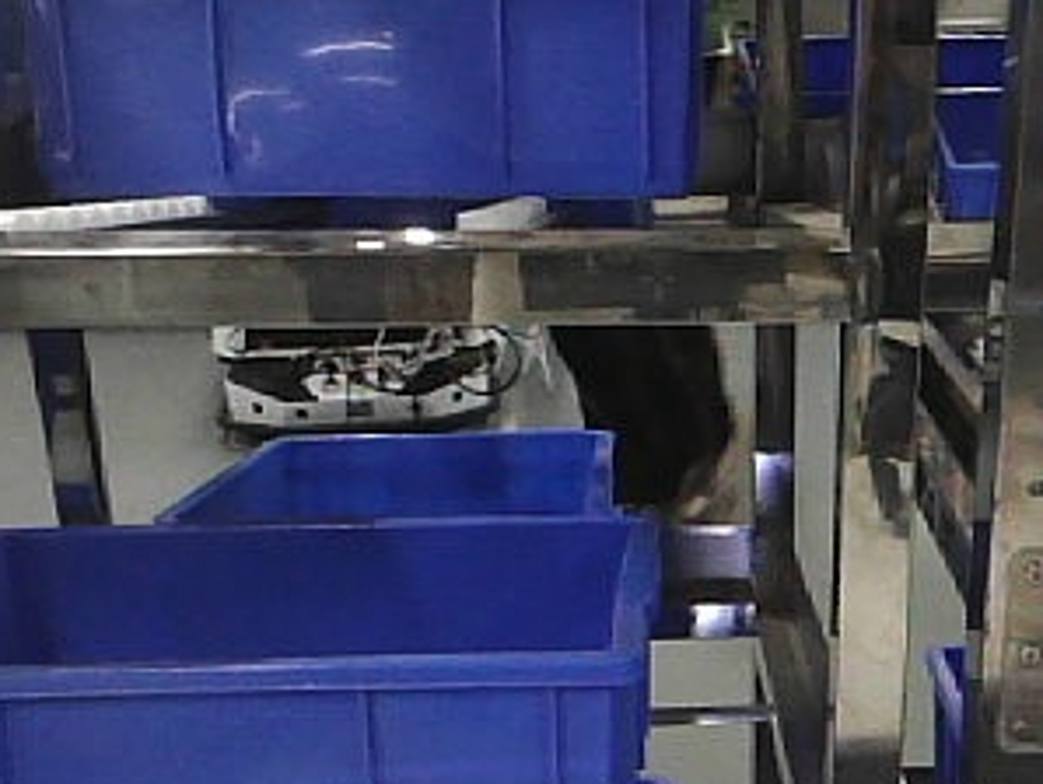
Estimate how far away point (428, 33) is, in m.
1.178
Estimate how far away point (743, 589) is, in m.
1.699
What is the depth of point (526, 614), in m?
1.236
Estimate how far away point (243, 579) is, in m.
1.239
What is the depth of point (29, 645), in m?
1.239
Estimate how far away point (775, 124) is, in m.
1.507
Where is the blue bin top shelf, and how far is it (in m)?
(159, 64), 1.188 m
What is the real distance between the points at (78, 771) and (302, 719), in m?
0.127
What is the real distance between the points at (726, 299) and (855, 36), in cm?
13.4
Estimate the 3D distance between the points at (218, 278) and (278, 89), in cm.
42.4
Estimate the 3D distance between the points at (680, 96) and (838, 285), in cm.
44.0
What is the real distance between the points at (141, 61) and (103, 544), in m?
0.338
